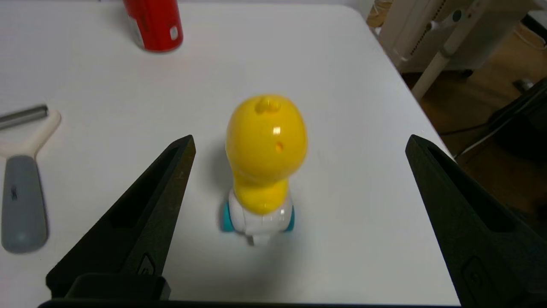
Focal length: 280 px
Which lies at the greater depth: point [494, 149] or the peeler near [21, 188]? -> point [494, 149]
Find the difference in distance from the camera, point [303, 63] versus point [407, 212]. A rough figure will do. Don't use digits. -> eleven centimetres
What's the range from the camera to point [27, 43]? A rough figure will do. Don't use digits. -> thirty-three centimetres
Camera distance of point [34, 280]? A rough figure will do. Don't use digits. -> nineteen centimetres
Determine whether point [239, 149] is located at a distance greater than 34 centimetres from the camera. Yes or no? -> no
